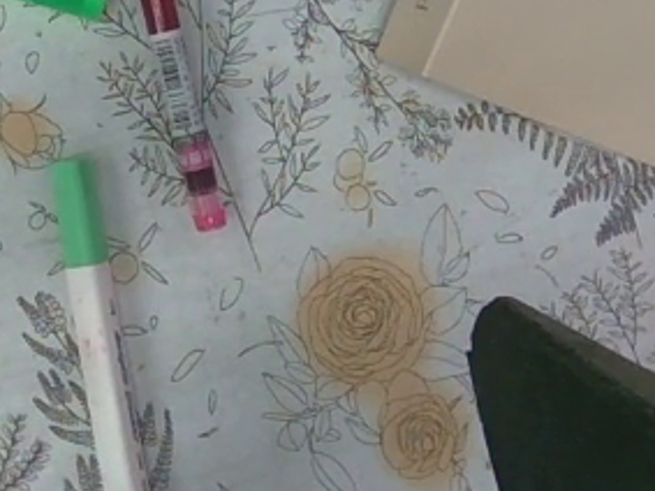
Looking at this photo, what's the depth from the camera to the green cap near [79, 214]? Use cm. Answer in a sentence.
In camera coordinates, the green cap near [79, 214] has a depth of 27.4 centimeters.
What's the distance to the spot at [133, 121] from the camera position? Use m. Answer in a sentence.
The spot at [133, 121] has a depth from the camera of 0.288 meters.
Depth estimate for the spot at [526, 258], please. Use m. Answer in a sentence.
The camera sees the spot at [526, 258] at a depth of 0.335 meters.
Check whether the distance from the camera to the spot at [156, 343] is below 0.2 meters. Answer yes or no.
no
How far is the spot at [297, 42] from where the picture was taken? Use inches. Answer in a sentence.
The camera is separated from the spot at [297, 42] by 12.0 inches.
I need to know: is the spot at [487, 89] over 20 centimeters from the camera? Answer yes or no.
yes
